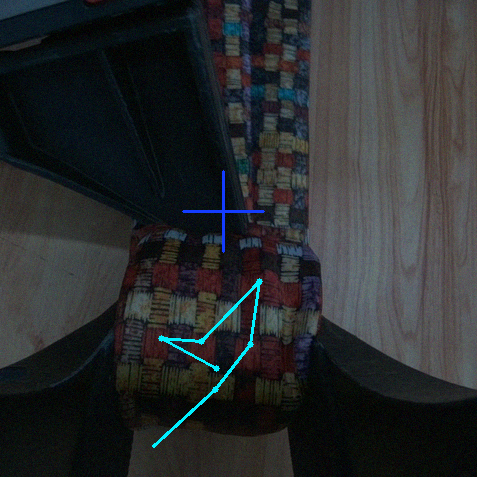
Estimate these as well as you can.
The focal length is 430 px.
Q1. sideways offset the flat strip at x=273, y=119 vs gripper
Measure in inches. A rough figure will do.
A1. right: 1

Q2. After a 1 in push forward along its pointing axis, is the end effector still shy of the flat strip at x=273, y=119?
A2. yep

